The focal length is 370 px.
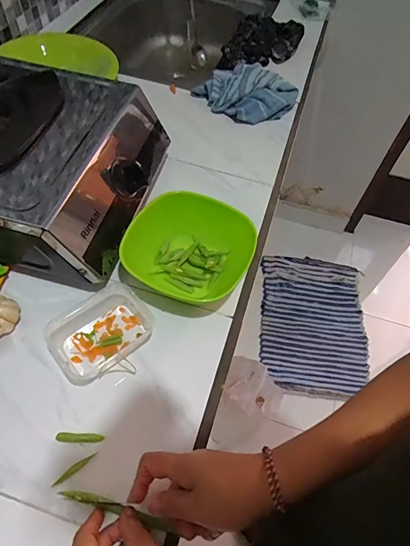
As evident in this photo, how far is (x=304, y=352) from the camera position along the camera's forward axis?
131.1cm

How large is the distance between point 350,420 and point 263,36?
77.5cm

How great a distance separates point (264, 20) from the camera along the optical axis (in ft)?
2.540

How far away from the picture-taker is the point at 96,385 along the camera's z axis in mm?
402

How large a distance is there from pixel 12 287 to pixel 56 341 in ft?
0.321

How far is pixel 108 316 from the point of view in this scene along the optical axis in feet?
1.463

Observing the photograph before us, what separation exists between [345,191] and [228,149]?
1023 millimetres

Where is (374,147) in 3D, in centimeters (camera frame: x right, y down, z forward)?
(58.7, -43.4, 128.0)

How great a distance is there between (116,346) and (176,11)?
0.999 metres

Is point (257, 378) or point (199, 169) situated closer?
point (199, 169)

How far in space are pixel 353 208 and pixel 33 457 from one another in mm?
1507

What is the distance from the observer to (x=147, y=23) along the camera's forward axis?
1.042m

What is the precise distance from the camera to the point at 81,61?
2.264ft

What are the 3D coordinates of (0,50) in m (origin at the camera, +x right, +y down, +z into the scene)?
(-0.359, -0.392, 0.649)

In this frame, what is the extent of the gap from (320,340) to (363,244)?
57.3 centimetres

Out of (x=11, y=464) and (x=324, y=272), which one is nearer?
(x=11, y=464)

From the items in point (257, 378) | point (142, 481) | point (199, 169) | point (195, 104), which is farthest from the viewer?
point (257, 378)

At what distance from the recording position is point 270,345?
130.2cm

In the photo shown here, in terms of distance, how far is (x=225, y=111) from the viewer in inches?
26.24

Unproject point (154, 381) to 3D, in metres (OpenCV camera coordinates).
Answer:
(-0.056, 0.120, 0.407)

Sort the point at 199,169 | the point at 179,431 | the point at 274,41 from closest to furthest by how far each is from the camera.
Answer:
1. the point at 179,431
2. the point at 199,169
3. the point at 274,41

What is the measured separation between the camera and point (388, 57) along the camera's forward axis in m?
0.911

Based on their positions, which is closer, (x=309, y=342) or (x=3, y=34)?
(x=3, y=34)
